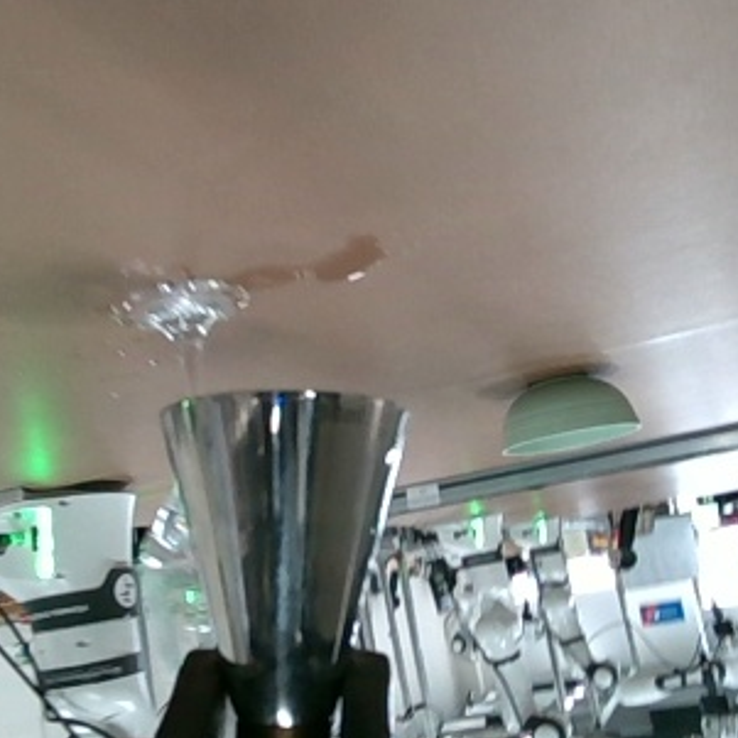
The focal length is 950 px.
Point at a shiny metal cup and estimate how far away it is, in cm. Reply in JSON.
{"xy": [283, 471], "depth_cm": 13.8}
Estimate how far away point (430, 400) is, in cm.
90.5
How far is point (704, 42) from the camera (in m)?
0.32
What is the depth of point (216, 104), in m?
0.31
